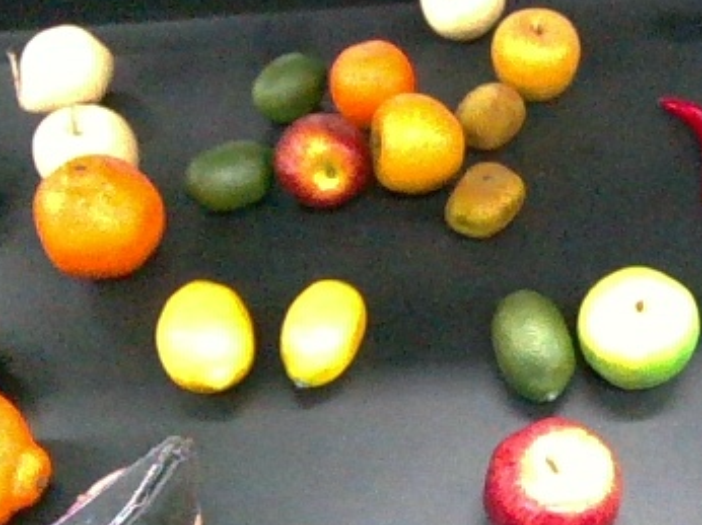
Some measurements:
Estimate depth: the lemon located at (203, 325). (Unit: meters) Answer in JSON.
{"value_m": 0.560}
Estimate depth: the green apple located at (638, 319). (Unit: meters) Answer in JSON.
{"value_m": 0.549}
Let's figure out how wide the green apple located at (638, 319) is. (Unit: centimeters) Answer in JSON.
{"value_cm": 8.5}
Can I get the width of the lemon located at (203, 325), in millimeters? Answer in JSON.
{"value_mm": 66}
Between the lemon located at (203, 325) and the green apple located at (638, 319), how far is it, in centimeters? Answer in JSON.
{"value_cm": 29.9}
